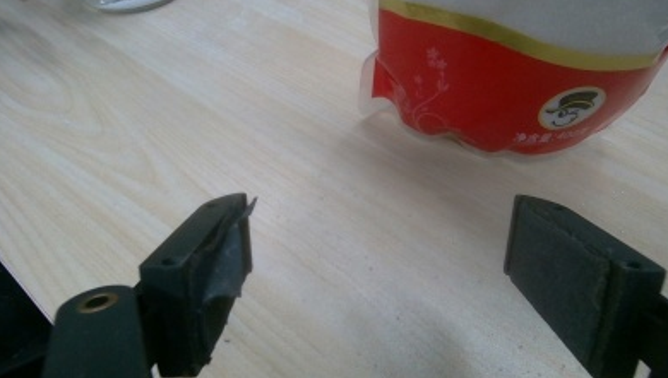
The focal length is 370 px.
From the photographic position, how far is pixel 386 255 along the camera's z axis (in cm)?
14.7

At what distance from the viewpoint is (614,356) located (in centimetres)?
6.7

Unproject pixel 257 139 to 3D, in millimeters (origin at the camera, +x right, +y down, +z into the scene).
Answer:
(-37, -25, 185)

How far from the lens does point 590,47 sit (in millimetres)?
112

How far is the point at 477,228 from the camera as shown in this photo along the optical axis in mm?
153

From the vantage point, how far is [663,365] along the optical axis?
0.06 meters

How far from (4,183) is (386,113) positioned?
0.18 metres

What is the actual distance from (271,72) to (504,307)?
0.17 metres

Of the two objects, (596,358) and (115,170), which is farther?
(115,170)

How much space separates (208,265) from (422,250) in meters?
0.10

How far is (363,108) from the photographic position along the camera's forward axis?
0.635 feet

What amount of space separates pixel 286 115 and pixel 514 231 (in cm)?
13.3

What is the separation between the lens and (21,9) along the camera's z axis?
26.7 centimetres

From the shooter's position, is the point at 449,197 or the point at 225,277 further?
the point at 449,197

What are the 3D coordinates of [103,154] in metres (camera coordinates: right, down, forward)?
(-0.112, -0.017, 0.184)

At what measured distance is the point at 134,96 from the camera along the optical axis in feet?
0.68

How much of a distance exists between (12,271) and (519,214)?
18.5 cm

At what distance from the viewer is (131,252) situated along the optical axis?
15.3 cm

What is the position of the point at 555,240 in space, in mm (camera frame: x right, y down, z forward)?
(47, 11, 78)

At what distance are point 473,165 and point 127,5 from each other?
0.828 feet

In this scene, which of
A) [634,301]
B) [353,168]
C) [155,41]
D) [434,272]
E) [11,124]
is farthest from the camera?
[155,41]

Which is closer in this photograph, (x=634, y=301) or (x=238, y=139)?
(x=634, y=301)

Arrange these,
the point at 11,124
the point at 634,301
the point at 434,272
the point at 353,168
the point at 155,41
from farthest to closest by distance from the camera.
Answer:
the point at 155,41 → the point at 11,124 → the point at 353,168 → the point at 434,272 → the point at 634,301
